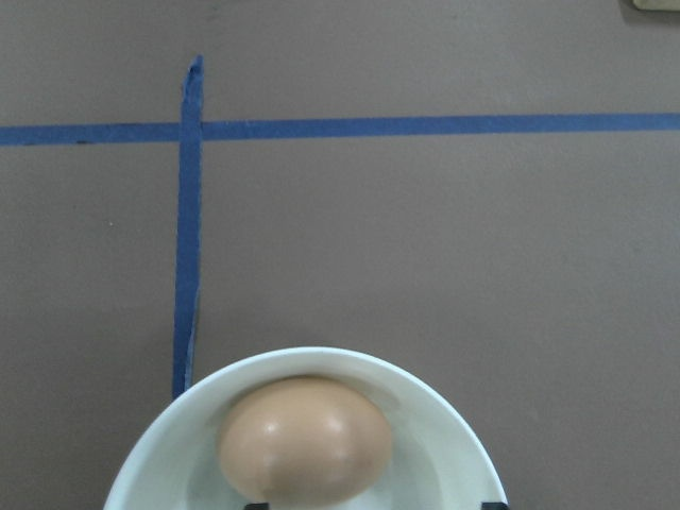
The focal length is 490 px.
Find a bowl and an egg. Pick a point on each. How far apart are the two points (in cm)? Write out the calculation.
Bowl: at (440, 470), depth ≈ 17.8 cm
Egg: at (305, 443), depth ≈ 15.7 cm
Difference in the image plane ≈ 5.0 cm
Depth difference = 17.8 - 15.7 = 2.1 cm
Straight-line distance = √(difference in the image plane² + depth difference²) = √(5.0² + 2.1²) = 5.4 cm
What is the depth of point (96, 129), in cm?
22.5
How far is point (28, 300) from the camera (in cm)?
20.2
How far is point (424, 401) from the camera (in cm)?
17.0
